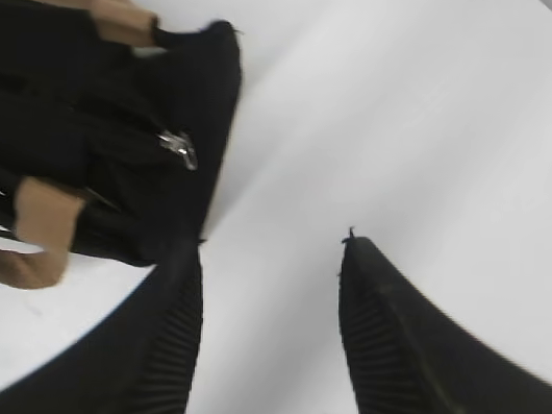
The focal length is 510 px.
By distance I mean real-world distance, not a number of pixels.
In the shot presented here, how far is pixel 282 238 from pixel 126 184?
0.14 metres

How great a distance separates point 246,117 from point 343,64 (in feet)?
0.29

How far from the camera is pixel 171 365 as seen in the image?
0.292 ft

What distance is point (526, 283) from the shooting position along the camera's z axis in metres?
0.42

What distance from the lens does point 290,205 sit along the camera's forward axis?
15.79 inches

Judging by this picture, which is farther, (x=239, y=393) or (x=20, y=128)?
(x=239, y=393)

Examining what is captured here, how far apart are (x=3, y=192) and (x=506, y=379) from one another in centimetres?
28.4

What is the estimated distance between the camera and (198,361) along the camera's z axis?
1.302 ft

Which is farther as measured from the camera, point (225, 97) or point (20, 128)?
point (225, 97)

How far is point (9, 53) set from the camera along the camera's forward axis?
296 millimetres

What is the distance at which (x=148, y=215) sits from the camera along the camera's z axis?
0.33 meters

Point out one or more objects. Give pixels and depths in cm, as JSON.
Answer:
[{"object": "zipper", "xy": [180, 147], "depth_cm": 33.1}]

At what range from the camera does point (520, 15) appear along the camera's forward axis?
1.361 feet

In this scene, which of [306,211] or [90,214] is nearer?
[90,214]

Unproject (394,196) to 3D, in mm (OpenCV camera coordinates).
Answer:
(95, -8, 409)

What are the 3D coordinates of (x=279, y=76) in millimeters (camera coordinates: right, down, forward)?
(3, -103, 399)

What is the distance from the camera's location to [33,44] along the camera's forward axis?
0.979ft

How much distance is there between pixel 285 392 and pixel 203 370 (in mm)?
65
